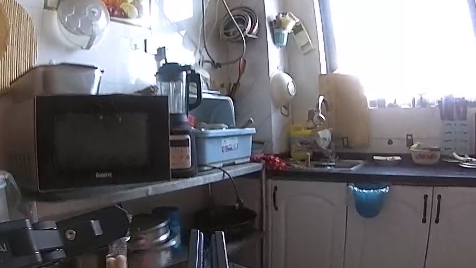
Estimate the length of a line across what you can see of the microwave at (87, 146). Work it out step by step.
Actual span: about 24.4 cm
Opposite edges: (86, 95), (88, 186)
Span in the image = sqrt((88 - 86)^2 + (186 - 95)^2) = 91 px
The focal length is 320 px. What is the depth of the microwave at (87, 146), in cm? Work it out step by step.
Depth = focal length * actual span / span in the image = 320 * 24.4 / 91 = 85.8 cm
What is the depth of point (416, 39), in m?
1.588
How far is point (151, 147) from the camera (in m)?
0.914
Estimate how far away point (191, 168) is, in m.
1.198
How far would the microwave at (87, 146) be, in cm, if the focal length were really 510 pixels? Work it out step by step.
Depth = focal length * actual span / span in the image = 510 * 24.4 / 91 = 136.7 cm
